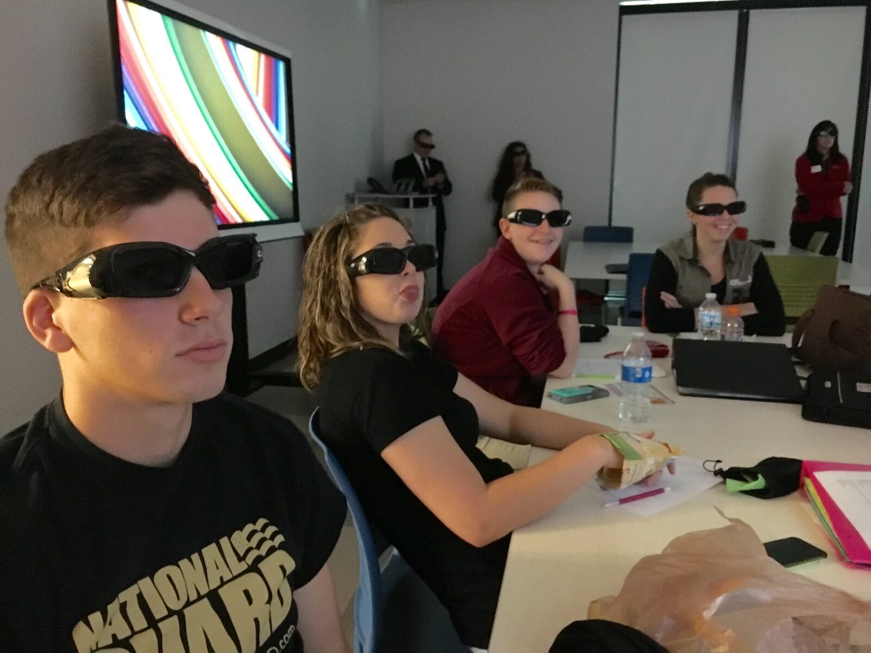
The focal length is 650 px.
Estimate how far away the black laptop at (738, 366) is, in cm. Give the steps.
Endpoints: (672, 365), (796, 373)
Physical span ≈ 35.4 cm
Span in the image = sqrt((796 - 672)^2 + (373 - 365)^2) = 124 px
Depth = focal length * physical span / span in the image = 650 * 35.4 / 124 = 185.6 cm
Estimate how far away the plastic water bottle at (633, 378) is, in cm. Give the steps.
Endpoints: (639, 332), (633, 423)
Physical span ≈ 24.2 cm
Span in the image = sqrt((639 - 633)^2 + (423 - 332)^2) = 91 px
Depth = focal length * physical span / span in the image = 650 * 24.2 / 91 = 172.9 cm
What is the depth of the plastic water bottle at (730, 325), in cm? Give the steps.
Endpoints: (732, 305), (732, 341)
Physical span ≈ 13.6 cm
Span in the image = 341 - 305 = 36 px
Depth = focal length * physical span / span in the image = 650 * 13.6 / 36 = 245.6 cm
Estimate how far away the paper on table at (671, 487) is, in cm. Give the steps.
Endpoints: (603, 506), (713, 474)
Physical span ≈ 22.0 cm
Span in the image = sqrt((713 - 603)^2 + (506 - 474)^2) = 115 px
Depth = focal length * physical span / span in the image = 650 * 22.0 / 115 = 124.3 cm
